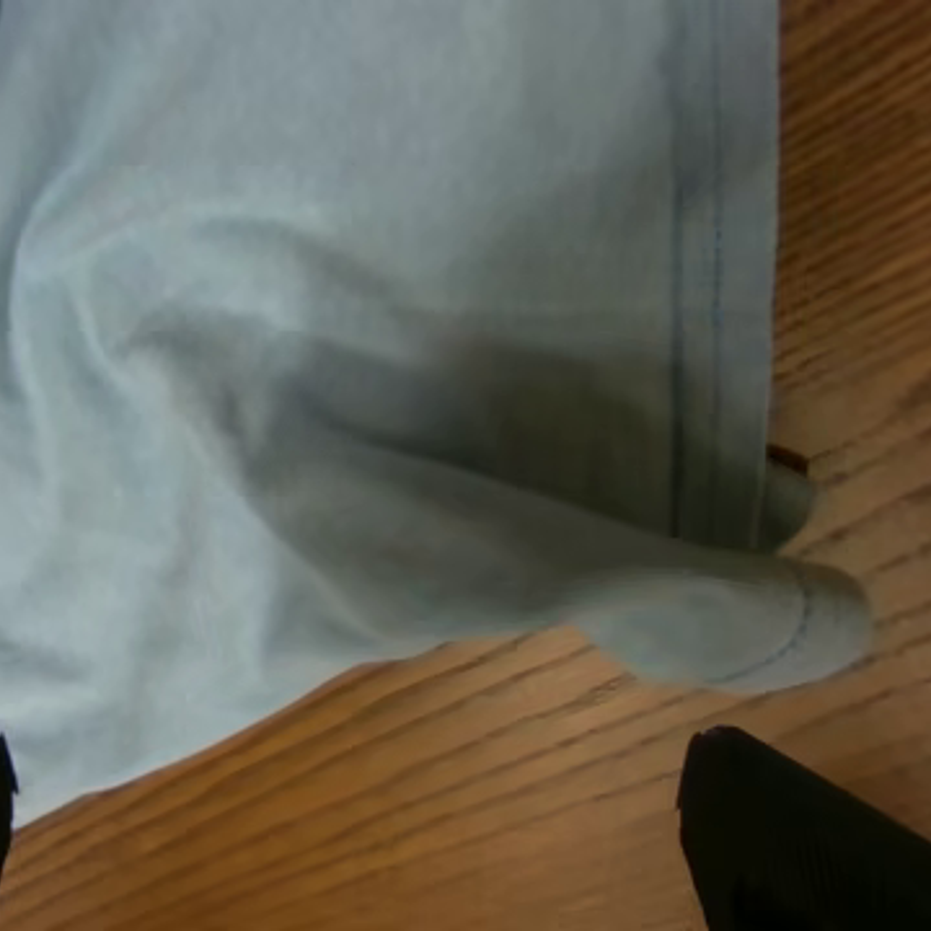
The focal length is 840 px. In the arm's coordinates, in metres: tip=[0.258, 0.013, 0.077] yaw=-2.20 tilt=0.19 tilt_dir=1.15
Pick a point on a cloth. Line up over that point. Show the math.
Cloth: at (148, 350)
Where the gripper would land: (426, 449)
Gap right in the image ≈ -0.061 m
Gap up in the image ≈ 0.015 m
Image right, in the arm's axes = (cos(yaw), sin(yaw)) = (cos(-2.20), sin(-2.20)) = (-0.589, -0.808)
Image up, in the arm's axes = (-sin(yaw), cos(yaw)) = (0.808, -0.589)
Move = gap right * image right + gap up * image up = -0.061 * (-0.589, -0.808) + 0.015 * (0.808, -0.589) = (0.048, 0.040) m
New position = tip + move = (0.258, 0.013) + (0.048, 0.040) = (0.306, 0.053) m
Length of the move = sqrt(0.048^2 + 0.040^2) = 0.062 m
Lined up to begin with (within 0.02 m)? 0.062 >= 0.02, so no
